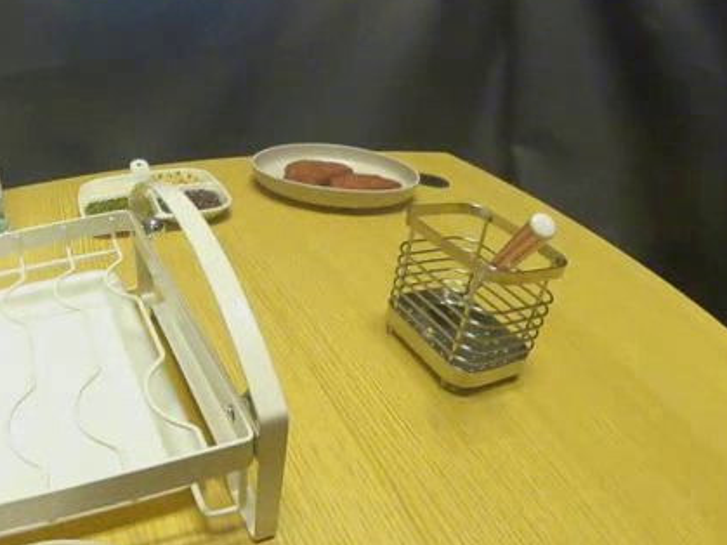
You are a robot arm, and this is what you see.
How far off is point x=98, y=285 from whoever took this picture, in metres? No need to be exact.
0.39 metres.

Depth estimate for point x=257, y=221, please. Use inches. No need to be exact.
22 inches.

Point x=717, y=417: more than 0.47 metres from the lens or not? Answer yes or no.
No.

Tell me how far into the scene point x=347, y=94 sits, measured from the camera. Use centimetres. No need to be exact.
97 centimetres.

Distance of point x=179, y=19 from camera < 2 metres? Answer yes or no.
Yes.

